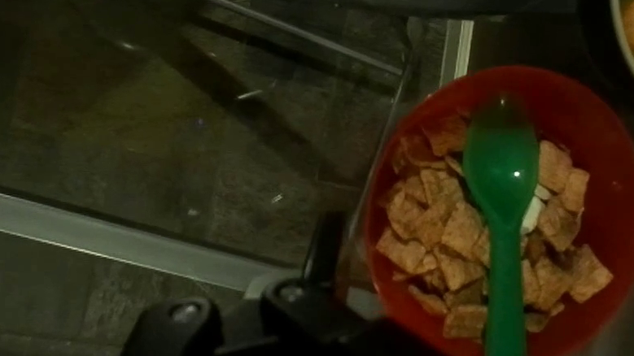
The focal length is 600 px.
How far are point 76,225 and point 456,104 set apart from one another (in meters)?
0.167

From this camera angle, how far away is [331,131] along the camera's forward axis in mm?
1020

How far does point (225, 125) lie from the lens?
3.292 ft

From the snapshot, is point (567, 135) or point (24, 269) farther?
point (24, 269)

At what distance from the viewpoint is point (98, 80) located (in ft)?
3.191

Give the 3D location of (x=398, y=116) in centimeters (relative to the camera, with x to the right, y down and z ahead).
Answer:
(14.2, -10.7, 102.4)

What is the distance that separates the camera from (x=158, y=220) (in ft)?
3.315

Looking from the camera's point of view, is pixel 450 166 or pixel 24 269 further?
pixel 24 269

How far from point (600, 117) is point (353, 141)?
2.603ft

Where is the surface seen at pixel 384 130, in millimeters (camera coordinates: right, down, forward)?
(118, -83, 1026)

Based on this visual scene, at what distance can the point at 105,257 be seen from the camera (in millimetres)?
269

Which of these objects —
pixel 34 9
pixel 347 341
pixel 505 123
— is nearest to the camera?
pixel 347 341

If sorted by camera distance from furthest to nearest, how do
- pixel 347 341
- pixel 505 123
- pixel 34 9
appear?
pixel 34 9 > pixel 505 123 > pixel 347 341

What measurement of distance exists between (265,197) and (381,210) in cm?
78.2

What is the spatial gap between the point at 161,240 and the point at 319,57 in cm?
77.3

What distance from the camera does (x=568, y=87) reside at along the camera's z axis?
0.747ft

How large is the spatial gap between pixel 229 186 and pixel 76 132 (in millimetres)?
242

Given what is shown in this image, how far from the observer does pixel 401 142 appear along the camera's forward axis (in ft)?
0.822

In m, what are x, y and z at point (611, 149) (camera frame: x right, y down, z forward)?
(0.126, -0.012, 0.242)

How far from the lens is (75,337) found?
1.014m

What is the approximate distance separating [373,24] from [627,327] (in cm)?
76.4

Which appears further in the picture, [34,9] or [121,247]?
[34,9]

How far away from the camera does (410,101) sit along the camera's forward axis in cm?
101.9
